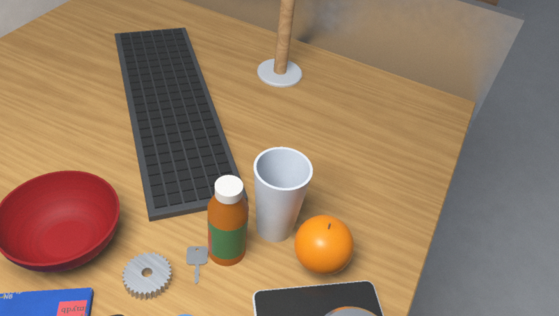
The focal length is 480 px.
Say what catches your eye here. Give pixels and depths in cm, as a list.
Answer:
- bowl (55, 221): 60.0 cm
- cup (279, 201): 54.2 cm
- gear (150, 283): 54.3 cm
- key (197, 258): 58.3 cm

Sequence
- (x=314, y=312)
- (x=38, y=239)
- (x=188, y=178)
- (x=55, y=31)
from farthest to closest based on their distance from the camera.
(x=55, y=31) → (x=188, y=178) → (x=38, y=239) → (x=314, y=312)

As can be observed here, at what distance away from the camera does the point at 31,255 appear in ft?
1.84

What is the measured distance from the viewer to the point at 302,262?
1.841 feet

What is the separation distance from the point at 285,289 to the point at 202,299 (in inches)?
3.75

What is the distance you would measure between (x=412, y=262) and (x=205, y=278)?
0.26m

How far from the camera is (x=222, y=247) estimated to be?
1.822 feet

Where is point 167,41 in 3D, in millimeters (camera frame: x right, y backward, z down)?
(-202, -878, -212)

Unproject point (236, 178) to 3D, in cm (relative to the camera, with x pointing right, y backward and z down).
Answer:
(-4.7, -52.0, 2.2)

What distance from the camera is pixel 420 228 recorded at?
2.139ft

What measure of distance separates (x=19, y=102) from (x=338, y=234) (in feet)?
1.77

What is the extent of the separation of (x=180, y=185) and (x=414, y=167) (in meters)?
0.35

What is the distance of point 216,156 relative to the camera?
687mm

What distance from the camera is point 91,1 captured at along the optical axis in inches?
38.66

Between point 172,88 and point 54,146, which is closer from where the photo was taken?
point 54,146

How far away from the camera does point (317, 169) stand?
2.335ft

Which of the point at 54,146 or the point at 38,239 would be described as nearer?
the point at 38,239

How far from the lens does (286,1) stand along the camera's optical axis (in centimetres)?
75.6
